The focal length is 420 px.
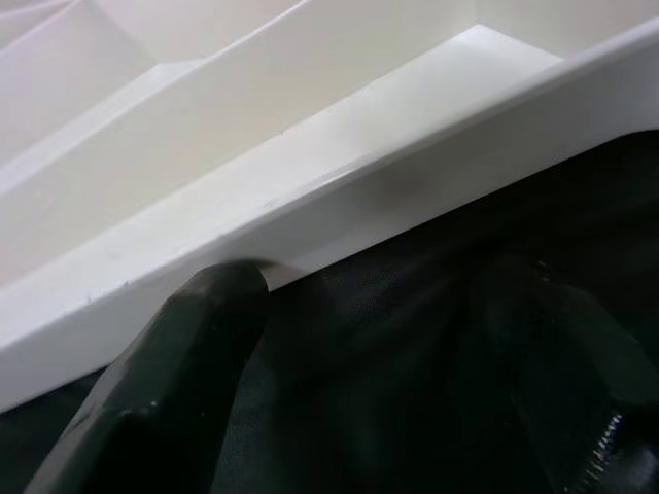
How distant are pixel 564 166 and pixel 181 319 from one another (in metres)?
0.093

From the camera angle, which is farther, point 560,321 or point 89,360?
point 89,360

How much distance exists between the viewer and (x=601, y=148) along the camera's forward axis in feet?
0.325

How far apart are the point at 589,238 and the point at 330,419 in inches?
2.85

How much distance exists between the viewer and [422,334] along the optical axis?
97 mm

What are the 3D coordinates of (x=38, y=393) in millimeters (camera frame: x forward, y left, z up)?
(118, 84, -42)

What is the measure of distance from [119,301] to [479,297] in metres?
0.078

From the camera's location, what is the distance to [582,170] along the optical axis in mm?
99

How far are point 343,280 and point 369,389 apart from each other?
0.028m

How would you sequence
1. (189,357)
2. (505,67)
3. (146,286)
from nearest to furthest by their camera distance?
(189,357), (146,286), (505,67)

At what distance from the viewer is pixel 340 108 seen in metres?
0.142

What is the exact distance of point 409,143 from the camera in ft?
0.244

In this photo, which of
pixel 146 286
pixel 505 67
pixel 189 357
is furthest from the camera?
pixel 505 67

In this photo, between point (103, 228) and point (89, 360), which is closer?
point (89, 360)

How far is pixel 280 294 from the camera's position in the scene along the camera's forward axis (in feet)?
0.367

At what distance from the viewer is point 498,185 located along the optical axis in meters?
0.097

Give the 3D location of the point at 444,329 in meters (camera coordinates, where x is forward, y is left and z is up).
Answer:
(0.096, -0.026, -0.019)

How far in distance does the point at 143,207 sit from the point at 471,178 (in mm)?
119

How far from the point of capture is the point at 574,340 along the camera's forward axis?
6.4 cm

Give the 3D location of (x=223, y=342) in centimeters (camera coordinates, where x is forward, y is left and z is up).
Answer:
(7.0, 1.8, -1.6)

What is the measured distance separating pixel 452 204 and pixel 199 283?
59mm

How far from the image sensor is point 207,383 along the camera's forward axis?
0.210 ft
